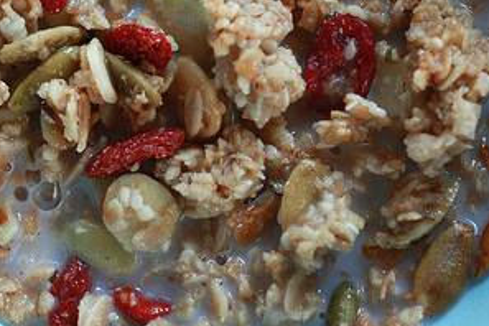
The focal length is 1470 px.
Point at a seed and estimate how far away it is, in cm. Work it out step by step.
Position in the image: (443, 269)
Edge pixels: (425, 313), (465, 223)
Apparent size = sqrt((465 - 425)**2 + (313 - 223)**2) = 98 px
Physical size ~ 1.5 cm
Distance from the camera = focal length * physical size / apparent size = 1470 * 1.5 / 98 = 22.5 cm
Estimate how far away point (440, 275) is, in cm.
22.6
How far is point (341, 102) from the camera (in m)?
0.227
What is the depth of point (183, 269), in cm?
22.7
